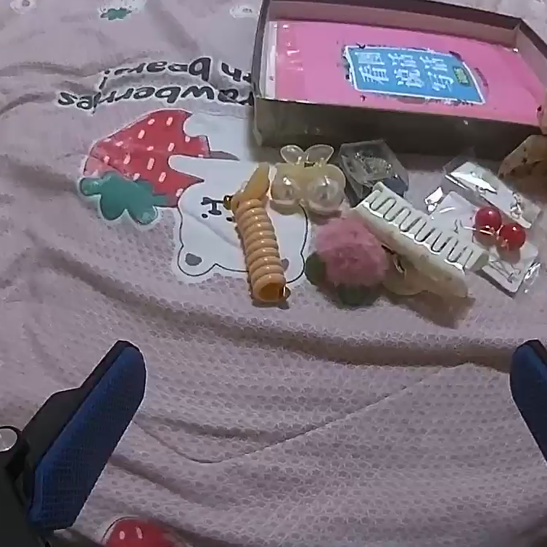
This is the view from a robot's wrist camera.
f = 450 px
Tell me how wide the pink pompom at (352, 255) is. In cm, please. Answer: Somewhere near 3.0 centimetres.
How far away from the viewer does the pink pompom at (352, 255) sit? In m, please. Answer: Estimated at 0.222 metres.
